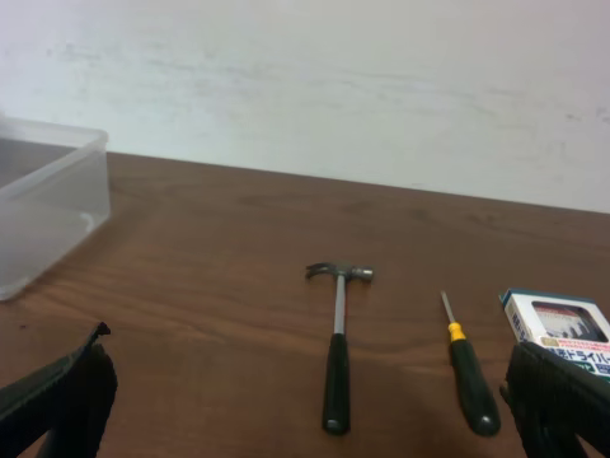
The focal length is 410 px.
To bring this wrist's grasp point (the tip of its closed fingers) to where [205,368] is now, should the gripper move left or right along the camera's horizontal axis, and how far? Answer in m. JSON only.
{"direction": "left", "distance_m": 0.074}

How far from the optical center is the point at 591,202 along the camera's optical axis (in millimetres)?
582

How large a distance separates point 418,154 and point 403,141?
2.9 cm

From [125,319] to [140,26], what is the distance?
1.321 feet

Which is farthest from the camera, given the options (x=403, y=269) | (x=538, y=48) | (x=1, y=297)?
(x=538, y=48)

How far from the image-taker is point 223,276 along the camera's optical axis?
400 millimetres

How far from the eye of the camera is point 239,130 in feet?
1.957

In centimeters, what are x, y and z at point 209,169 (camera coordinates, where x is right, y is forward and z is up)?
(-14.3, 61.5, 8.8)

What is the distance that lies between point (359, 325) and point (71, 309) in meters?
0.243

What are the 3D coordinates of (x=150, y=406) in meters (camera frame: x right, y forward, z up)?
(-0.102, 0.273, -0.118)

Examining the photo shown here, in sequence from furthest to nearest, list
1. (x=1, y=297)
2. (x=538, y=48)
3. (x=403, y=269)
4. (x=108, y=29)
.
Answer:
(x=108, y=29) → (x=538, y=48) → (x=403, y=269) → (x=1, y=297)

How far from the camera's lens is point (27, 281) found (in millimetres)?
365

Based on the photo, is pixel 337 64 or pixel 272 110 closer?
pixel 337 64

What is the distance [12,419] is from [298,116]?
0.543m

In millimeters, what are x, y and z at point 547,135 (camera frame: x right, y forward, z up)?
(321, 542, 124)

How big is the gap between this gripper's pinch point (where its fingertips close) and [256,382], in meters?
0.219

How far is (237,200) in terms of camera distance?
0.540 metres

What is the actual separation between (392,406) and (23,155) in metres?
0.474

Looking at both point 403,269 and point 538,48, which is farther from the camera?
point 538,48

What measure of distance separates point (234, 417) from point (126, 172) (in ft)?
1.412

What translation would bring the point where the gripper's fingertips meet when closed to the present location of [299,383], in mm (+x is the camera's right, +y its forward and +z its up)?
(-4, 204, -77)

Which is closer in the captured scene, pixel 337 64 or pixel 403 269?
pixel 403 269

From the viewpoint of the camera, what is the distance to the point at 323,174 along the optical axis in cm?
61.5

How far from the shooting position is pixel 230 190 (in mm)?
565

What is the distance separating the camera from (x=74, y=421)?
0.085 meters

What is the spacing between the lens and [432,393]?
30.0 centimetres

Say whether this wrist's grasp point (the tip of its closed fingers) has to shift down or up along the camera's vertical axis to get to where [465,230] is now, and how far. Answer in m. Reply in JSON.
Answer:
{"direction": "up", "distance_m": 0.032}
